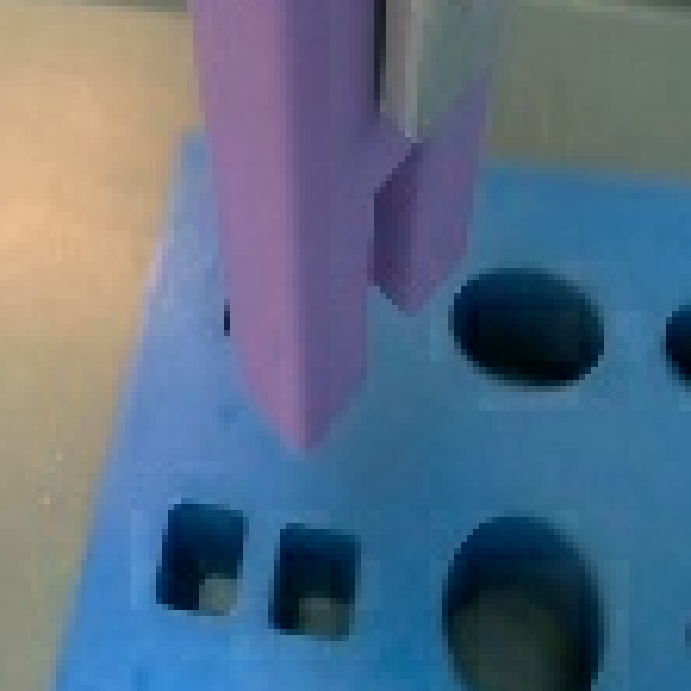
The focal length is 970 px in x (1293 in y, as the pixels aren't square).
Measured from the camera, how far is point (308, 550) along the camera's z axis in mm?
286

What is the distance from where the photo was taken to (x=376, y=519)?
10.85 inches

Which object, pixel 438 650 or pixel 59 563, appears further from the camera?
pixel 59 563

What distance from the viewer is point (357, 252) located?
0.168 m

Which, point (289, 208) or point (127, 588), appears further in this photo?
point (127, 588)

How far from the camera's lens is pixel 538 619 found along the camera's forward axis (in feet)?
0.993

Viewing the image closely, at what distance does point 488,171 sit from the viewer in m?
0.315

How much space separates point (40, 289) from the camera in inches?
14.46

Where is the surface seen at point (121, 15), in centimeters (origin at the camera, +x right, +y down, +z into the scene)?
(-9.9, -10.9, 41.6)

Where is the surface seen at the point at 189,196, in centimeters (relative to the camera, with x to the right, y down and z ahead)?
(-5.2, -3.7, 31.8)

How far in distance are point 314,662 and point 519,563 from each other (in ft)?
0.219

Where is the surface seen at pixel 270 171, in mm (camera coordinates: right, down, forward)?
(-11, -20, 143)

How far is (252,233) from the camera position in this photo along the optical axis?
15.9 cm

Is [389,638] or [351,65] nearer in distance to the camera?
[351,65]

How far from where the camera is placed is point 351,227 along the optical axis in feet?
0.531

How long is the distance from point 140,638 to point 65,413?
100 mm

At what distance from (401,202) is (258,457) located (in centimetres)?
11.8

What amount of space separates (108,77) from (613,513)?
0.248m

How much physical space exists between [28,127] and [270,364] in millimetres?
252

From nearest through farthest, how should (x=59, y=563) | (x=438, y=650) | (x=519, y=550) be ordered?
(x=438, y=650)
(x=519, y=550)
(x=59, y=563)

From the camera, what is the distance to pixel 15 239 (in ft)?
1.235

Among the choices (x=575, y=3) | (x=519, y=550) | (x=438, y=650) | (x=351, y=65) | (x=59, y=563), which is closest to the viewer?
(x=351, y=65)

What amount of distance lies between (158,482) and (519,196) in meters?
0.130
